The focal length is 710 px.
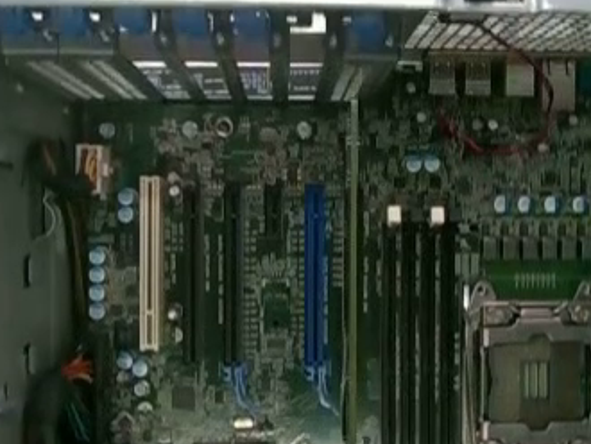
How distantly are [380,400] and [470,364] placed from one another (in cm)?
5.0

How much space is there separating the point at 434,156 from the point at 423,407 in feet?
0.426

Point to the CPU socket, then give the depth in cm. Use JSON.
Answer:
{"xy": [534, 380], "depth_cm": 36.5}

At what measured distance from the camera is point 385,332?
36.5cm

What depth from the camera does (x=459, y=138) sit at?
366 millimetres

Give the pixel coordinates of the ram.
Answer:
[355, 299]

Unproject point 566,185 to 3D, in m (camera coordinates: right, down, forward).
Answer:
(0.144, -0.019, 0.369)

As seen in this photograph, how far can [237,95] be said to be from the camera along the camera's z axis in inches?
13.75

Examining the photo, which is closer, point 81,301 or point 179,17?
point 179,17

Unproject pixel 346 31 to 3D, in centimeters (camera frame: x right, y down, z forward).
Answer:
(1.9, -6.9, 25.4)

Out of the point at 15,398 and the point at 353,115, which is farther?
the point at 353,115

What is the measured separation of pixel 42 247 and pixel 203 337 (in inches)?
3.65

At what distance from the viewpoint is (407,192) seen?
14.42 inches

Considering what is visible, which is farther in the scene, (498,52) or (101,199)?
(101,199)

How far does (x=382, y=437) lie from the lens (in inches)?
14.36

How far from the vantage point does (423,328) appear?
365 millimetres

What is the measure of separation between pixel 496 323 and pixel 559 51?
0.139m

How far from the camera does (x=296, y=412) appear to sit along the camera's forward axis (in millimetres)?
366

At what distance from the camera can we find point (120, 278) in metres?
0.364
